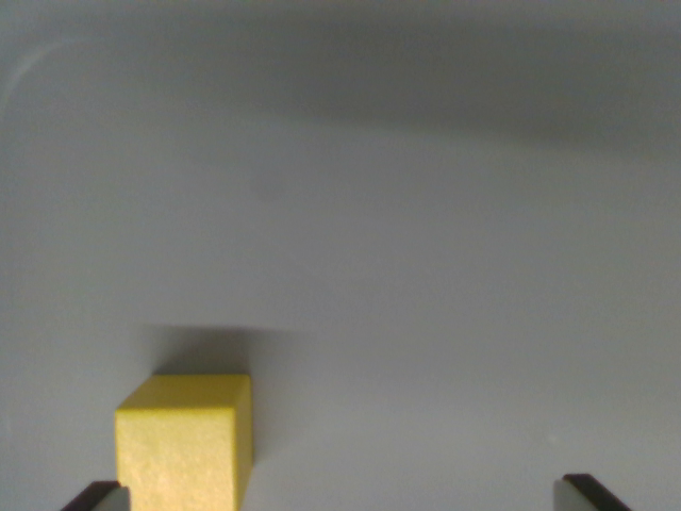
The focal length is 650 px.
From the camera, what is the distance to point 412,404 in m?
0.284

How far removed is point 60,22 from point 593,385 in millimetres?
269

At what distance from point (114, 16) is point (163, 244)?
0.307ft

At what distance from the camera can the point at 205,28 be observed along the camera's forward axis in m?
0.266

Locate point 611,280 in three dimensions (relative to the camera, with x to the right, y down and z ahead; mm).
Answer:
(114, 8, 280)

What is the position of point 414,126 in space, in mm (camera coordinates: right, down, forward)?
(29, -57, 272)

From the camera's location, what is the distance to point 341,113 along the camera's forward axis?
0.271 m

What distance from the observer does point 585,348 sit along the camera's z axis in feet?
0.929

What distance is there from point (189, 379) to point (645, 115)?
22.0 cm

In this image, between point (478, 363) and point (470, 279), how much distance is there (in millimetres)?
37

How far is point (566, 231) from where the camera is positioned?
0.911 ft

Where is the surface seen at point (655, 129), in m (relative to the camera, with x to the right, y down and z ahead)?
(0.130, -0.056, 0.274)

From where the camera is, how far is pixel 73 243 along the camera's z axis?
0.900 ft

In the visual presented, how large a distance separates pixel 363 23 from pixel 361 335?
13.0 cm

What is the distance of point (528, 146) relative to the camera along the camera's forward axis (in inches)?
10.78

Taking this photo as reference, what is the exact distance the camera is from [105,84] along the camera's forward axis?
0.878 ft

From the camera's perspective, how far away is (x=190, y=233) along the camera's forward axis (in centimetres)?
27.5

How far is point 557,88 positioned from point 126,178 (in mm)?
183
